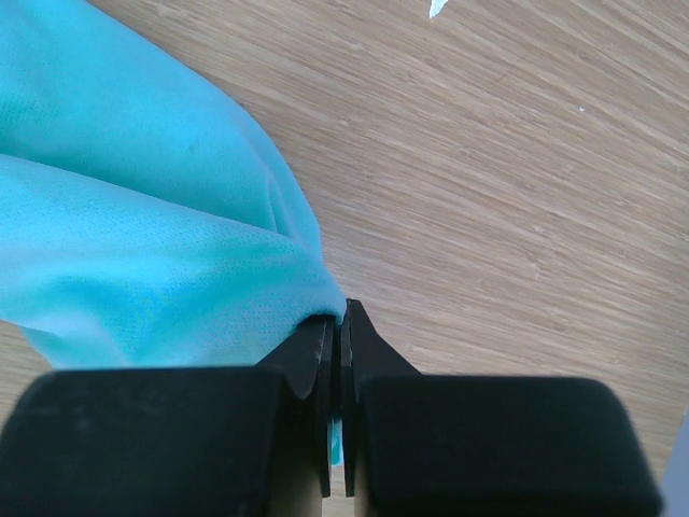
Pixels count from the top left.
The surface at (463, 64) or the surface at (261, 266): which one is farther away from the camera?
the surface at (463, 64)
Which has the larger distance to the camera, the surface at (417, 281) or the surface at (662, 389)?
the surface at (662, 389)
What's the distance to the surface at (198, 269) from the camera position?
about 14.8cm
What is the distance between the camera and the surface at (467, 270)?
about 26.2cm
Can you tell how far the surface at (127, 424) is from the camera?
about 3.2cm
